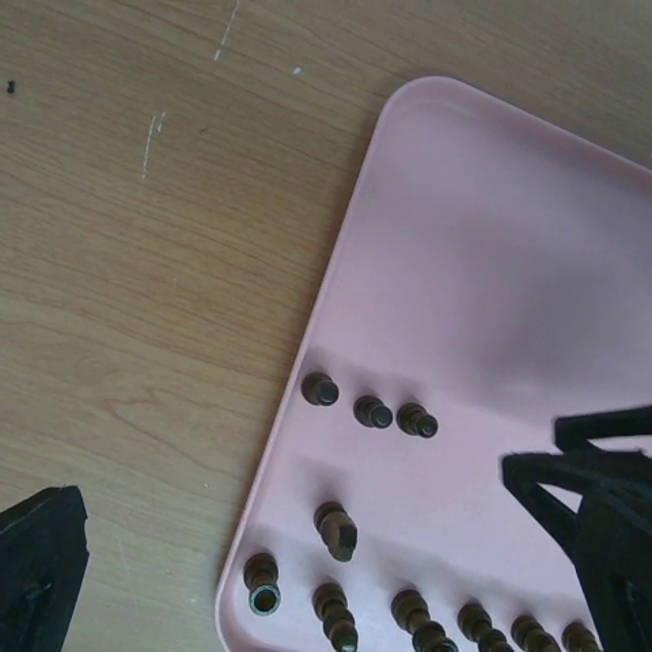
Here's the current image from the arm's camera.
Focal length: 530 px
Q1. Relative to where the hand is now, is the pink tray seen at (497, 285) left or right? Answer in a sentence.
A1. In this image, the pink tray seen at (497, 285) sits on the gripper's right.

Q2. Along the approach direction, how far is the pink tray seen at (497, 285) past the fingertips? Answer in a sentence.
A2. The remaining forward travel before the fingers are even with the pink tray seen at (497, 285) is 7.7 in.

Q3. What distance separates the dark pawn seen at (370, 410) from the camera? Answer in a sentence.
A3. Looking through the camera, the dark pawn seen at (370, 410) is about 9.8 in away.

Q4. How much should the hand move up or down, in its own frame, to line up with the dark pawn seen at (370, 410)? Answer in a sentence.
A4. The up/down offset of the dark pawn seen at (370, 410) from the tool axis, in the tool frame, is 2.7 in down.

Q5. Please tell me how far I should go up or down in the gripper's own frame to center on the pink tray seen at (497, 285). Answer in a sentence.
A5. The gripper's vertical error to the pink tray seen at (497, 285), expressed in its own frame, is 1.1 in down.

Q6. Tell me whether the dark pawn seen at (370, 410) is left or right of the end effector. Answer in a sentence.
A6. Relative to the gripper, the dark pawn seen at (370, 410) is on the right.

